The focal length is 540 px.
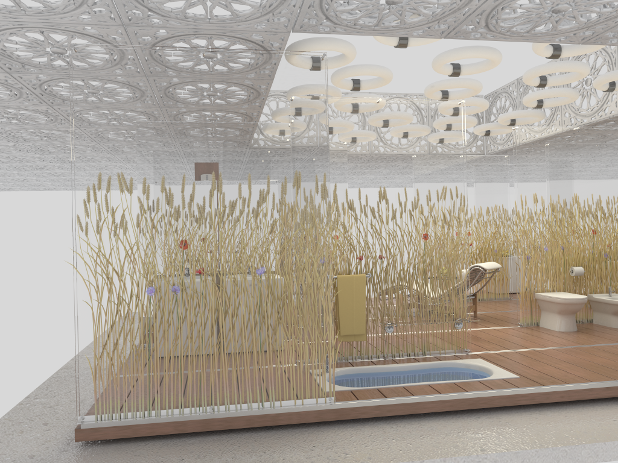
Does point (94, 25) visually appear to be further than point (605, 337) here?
No

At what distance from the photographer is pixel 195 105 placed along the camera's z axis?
3.79 meters

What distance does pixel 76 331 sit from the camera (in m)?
3.64

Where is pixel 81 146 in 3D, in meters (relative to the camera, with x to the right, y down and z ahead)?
(-1.55, -0.58, 3.66)

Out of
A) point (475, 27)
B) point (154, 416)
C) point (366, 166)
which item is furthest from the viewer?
point (366, 166)

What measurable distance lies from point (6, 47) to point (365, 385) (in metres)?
4.03

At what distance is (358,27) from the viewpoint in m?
3.97

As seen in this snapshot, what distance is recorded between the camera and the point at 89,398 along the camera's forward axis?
3.65 metres

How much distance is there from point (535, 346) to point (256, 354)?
134 inches

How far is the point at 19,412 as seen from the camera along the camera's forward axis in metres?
4.47

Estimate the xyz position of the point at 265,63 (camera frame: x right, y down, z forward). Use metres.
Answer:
(-0.32, -1.22, 3.88)

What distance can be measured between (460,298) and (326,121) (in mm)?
2545

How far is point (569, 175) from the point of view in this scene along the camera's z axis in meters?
7.05

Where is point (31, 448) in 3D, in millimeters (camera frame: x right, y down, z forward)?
(-1907, 1493, 3672)

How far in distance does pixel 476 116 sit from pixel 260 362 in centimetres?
867

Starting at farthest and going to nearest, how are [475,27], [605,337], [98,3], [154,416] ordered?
[605,337] → [475,27] → [154,416] → [98,3]

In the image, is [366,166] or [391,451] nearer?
[391,451]

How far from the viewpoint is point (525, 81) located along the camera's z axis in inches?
247

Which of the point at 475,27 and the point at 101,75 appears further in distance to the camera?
the point at 475,27

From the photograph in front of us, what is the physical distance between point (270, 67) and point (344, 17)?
63cm

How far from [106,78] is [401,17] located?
2.11 meters

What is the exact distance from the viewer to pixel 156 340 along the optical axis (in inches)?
147

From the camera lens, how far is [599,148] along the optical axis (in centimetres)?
713
